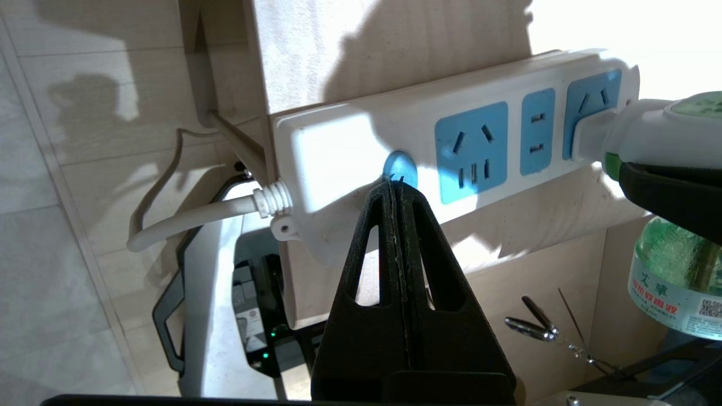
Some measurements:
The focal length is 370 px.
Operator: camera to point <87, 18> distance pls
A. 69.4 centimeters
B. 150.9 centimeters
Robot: A
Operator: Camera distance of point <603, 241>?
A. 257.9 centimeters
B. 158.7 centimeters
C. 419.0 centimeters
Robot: B
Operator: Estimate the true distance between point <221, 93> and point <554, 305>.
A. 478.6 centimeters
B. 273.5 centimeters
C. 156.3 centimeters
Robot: C
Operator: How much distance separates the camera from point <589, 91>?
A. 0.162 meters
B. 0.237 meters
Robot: A
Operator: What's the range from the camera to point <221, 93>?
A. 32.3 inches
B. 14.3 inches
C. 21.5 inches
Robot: A
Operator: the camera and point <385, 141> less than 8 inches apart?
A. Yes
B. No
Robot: A
